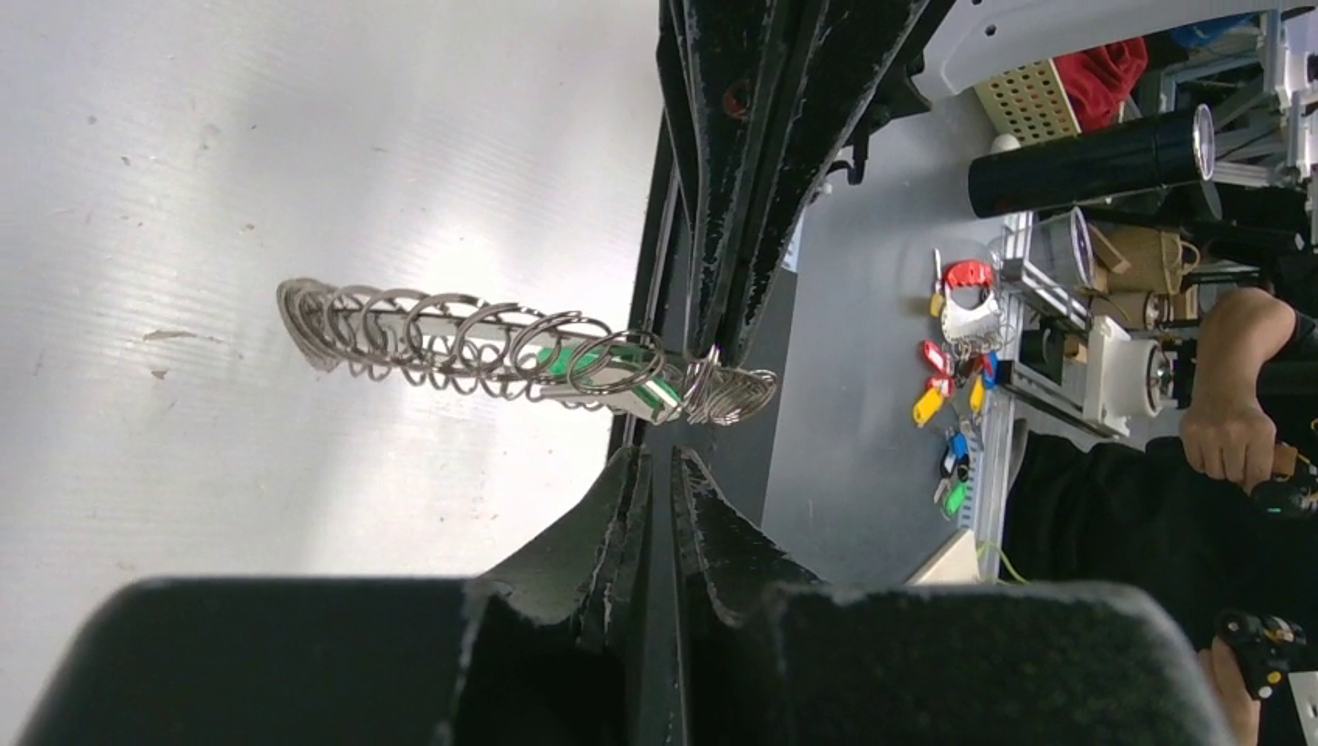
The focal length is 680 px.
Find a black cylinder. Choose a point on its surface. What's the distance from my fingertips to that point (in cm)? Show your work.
Where the fingertips would meet: at (661, 462), depth ≈ 14.9 cm
Black cylinder: at (1146, 154), depth ≈ 61.7 cm
Ahead = object depth − fingertip depth = 61.7 − 14.9 = 46.8 cm
Right of the fingertips ≈ 44.4 cm
Down from the fingertips ≈ -22.6 cm
Total distance = √(ahead² + right² + down²) = √(46.8² + 44.4² + (-22.6)²) = 68.4 cm
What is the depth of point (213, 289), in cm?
28.5
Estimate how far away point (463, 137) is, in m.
0.359
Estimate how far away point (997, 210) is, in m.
0.740
